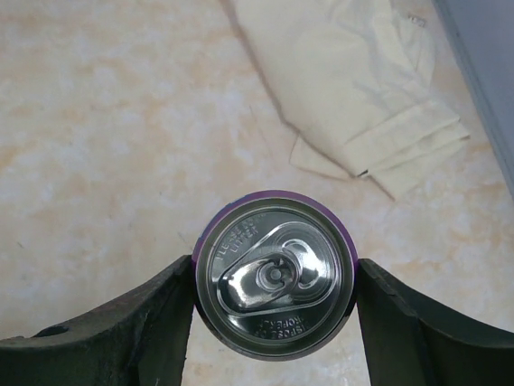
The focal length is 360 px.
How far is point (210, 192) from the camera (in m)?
0.37
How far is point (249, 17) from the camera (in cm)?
39.5
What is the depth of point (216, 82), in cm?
40.1
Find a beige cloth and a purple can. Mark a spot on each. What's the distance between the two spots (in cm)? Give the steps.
Beige cloth: pixel (346, 65), depth ≈ 37.8 cm
Purple can: pixel (275, 257), depth ≈ 12.1 cm
Gap in the image plane ≈ 19.0 cm
Depth gap = 37.8 − 12.1 = 25.7 cm
Straight-line distance = √(gap in the image plane² + depth gap²) = √(19.0² + 25.7²) = 32.0 cm
